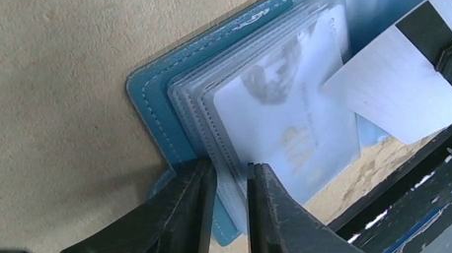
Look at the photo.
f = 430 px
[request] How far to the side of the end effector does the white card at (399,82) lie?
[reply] right: 6.5 cm
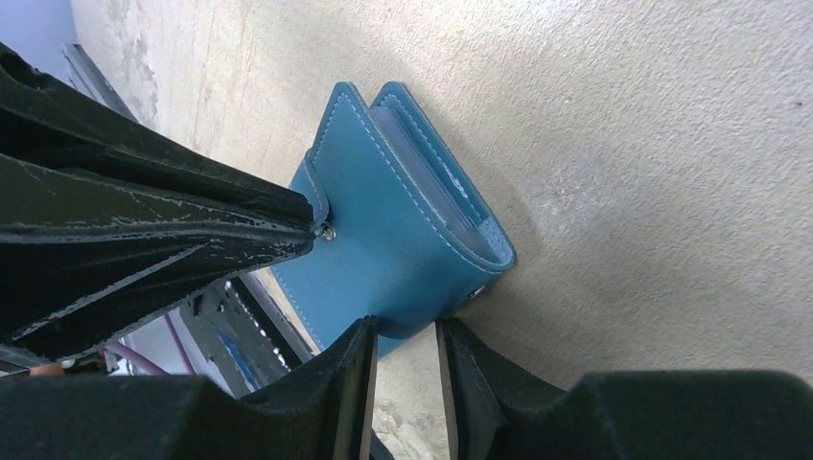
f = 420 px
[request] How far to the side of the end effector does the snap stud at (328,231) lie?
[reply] left: 2.9 cm
